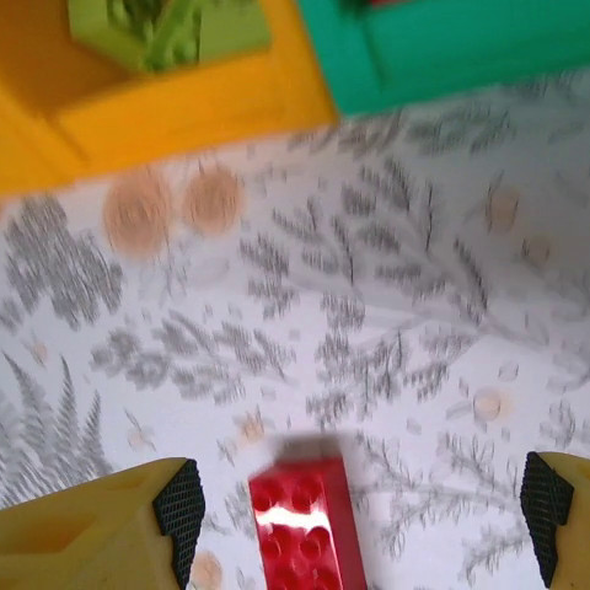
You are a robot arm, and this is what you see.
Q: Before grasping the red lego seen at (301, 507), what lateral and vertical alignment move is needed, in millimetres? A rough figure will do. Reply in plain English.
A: Needs 20 millimetres to the left and 69 millimetres down to point at the red lego seen at (301, 507).
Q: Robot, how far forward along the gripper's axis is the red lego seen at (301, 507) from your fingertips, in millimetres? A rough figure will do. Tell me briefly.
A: Around 53 millimetres forward.
